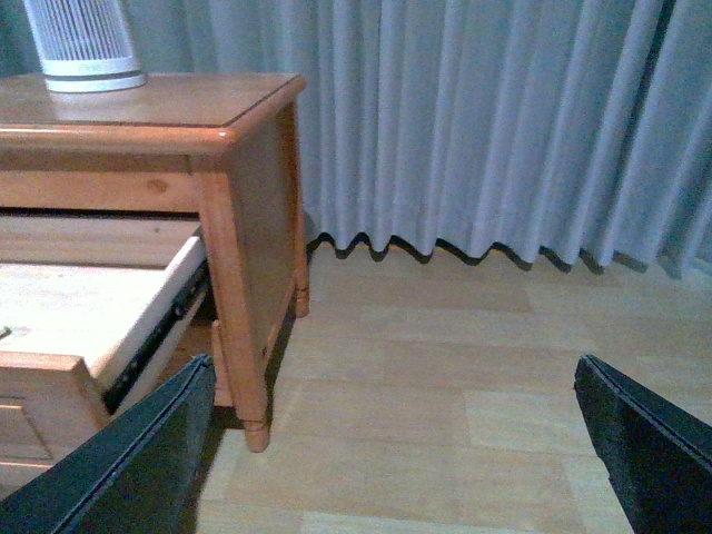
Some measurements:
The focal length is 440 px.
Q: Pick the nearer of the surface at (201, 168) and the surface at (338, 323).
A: the surface at (201, 168)
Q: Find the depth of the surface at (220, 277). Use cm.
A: 51.3 cm
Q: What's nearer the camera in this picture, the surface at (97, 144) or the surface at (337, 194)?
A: the surface at (97, 144)
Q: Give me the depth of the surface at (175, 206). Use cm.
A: 48.8 cm
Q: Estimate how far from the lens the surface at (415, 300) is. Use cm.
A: 106.1 cm
